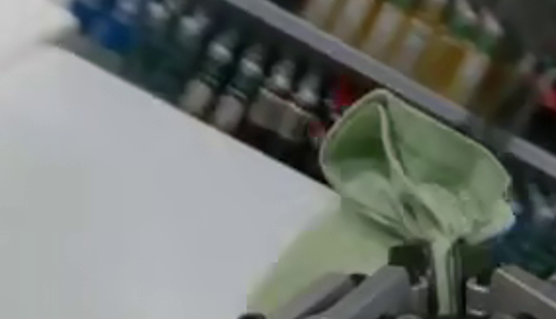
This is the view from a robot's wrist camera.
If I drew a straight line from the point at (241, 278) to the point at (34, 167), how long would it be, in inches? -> approximately 6.3 in
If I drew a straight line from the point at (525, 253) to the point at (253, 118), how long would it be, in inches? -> approximately 29.4 in
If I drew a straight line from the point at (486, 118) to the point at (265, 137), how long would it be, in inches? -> approximately 20.1 in
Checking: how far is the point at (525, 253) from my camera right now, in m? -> approximately 1.556 m
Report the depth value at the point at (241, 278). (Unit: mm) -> approximately 478 mm
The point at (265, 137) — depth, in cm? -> approximately 153.1 cm
